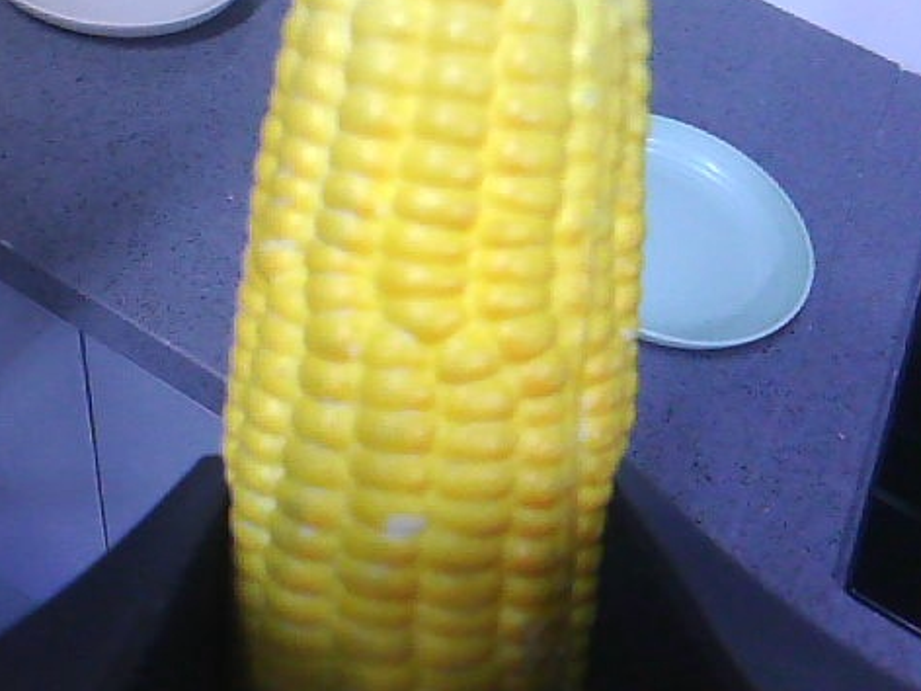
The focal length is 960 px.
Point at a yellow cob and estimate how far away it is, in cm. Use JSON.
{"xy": [434, 381], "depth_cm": 9.3}
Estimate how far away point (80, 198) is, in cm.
61.5
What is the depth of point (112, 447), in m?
0.730
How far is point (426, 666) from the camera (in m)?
0.088
